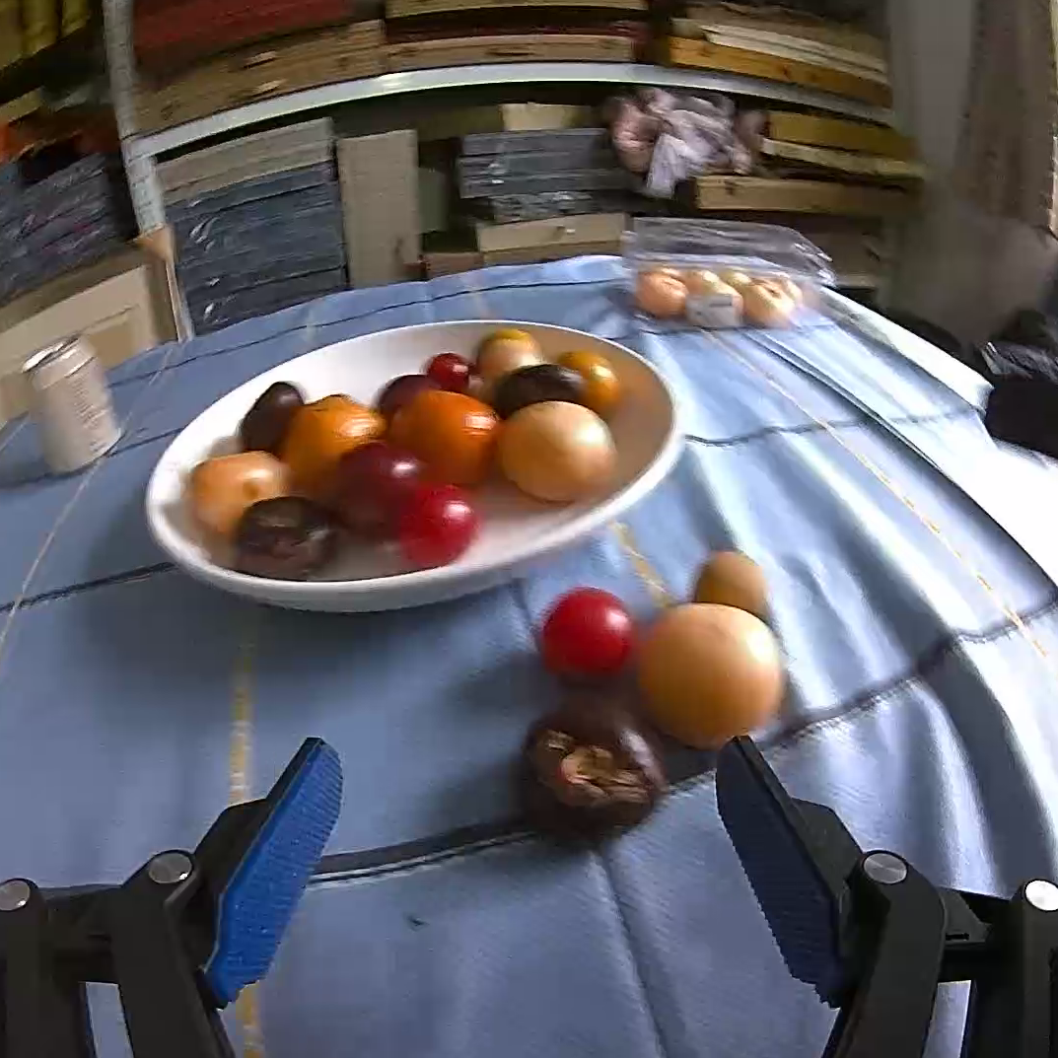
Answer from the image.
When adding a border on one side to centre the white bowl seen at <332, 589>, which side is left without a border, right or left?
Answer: right
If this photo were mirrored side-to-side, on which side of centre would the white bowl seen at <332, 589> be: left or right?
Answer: right
